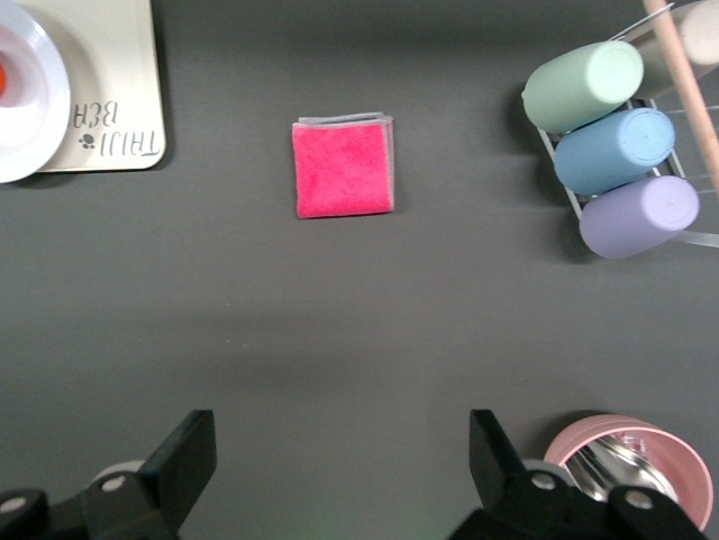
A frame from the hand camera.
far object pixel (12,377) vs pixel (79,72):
pixel (12,377)
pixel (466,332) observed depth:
58.1 centimetres
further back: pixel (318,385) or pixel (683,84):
pixel (318,385)
